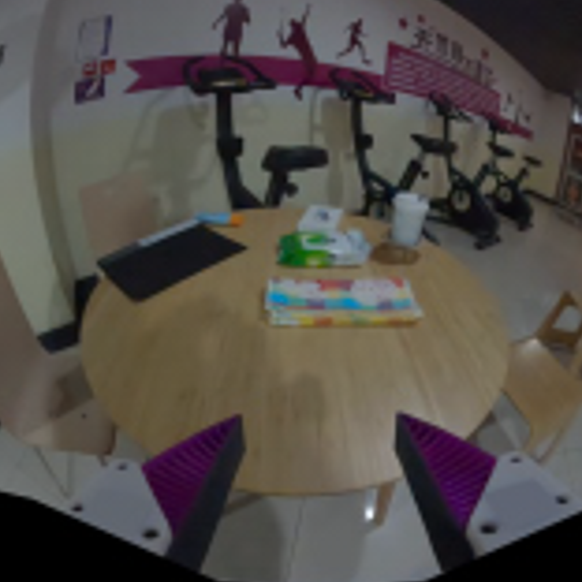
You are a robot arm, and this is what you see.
**Question:** What's the depth of the spot at pixel [95, 128] in this frame? Measure in millimeters.
**Answer:** 1544 millimetres

**Question:** Where in the image can you see the green-and-white box?
**Answer:** [318, 244]

**Question:** Give a pixel on the round wooden table, and its distance along the optical axis in millimeters.
**Answer:** [277, 367], 477 millimetres

**Question:** Point to a white cup.
**Answer:** [408, 221]

